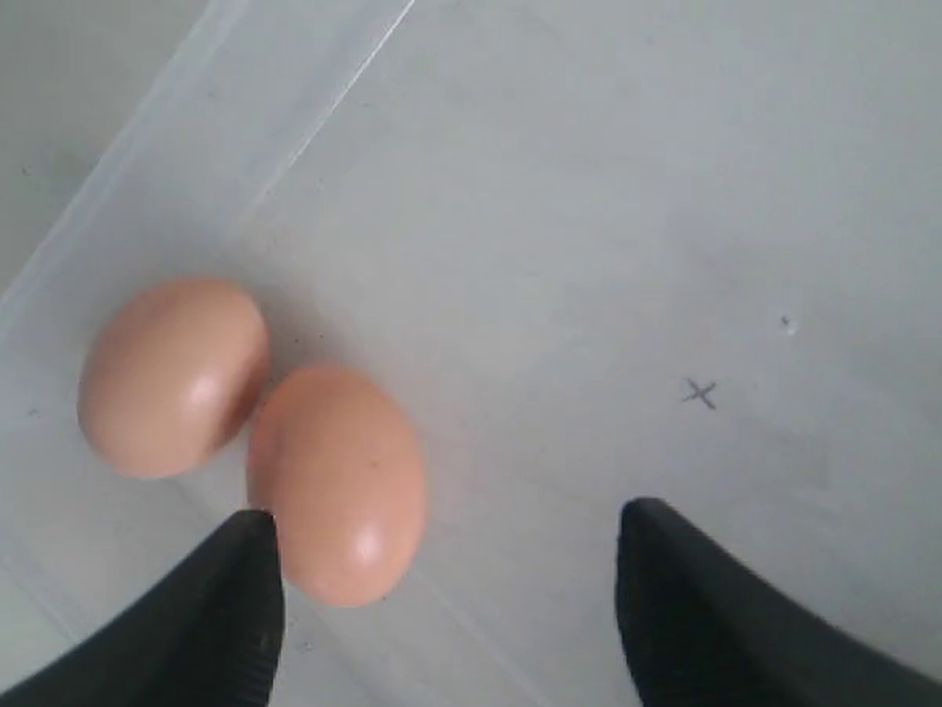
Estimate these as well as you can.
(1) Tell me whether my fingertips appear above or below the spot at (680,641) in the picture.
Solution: above
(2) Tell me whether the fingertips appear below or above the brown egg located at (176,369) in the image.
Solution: below
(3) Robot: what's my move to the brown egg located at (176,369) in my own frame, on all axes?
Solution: 64 millimeters to the left, 3 millimeters up and 75 millimeters forward
